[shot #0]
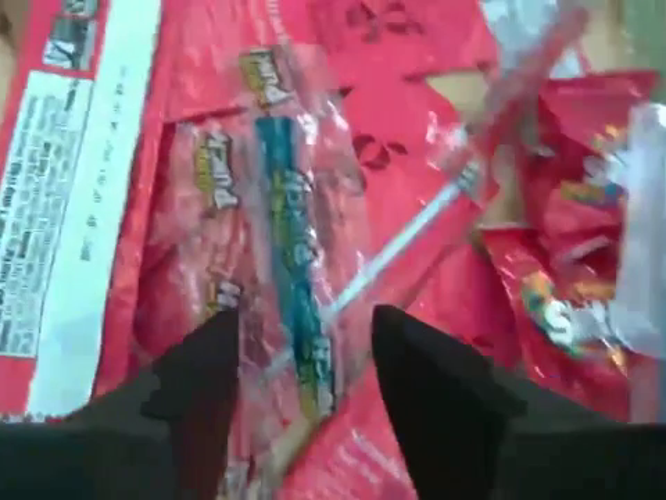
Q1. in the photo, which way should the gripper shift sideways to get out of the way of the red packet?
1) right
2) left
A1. 1

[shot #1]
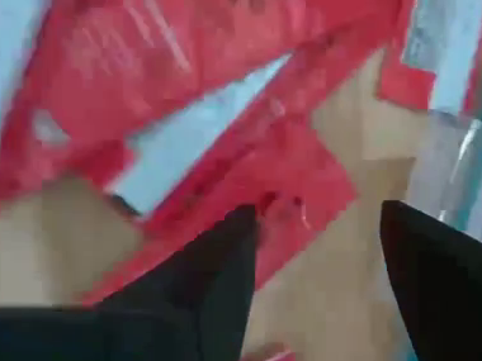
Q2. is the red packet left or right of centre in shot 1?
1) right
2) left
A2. 1

